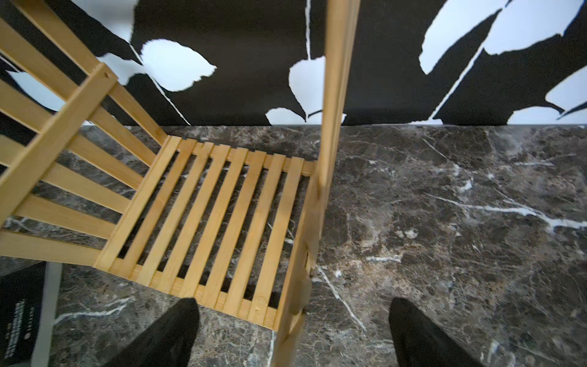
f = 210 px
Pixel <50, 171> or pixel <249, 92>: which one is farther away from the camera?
pixel <249, 92>

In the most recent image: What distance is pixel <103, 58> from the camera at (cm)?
28.6

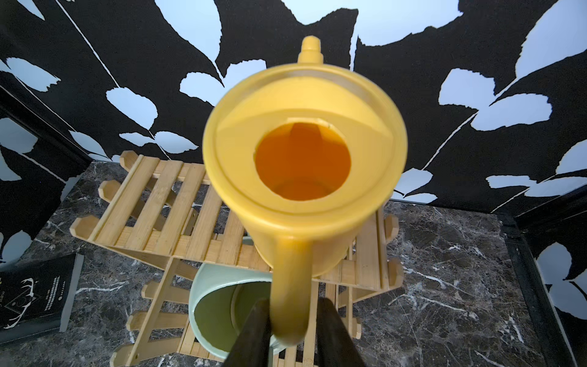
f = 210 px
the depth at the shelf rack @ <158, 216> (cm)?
21.8

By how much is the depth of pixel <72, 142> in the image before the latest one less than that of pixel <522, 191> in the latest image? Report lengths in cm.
20.4

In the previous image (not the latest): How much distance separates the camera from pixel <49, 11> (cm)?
19.7

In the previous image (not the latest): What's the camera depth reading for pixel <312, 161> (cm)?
32.8

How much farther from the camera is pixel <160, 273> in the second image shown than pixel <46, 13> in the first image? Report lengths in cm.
25.7

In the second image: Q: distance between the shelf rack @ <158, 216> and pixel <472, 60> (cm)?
40.7

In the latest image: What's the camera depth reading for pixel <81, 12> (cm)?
28.0

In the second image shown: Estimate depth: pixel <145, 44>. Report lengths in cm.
30.4

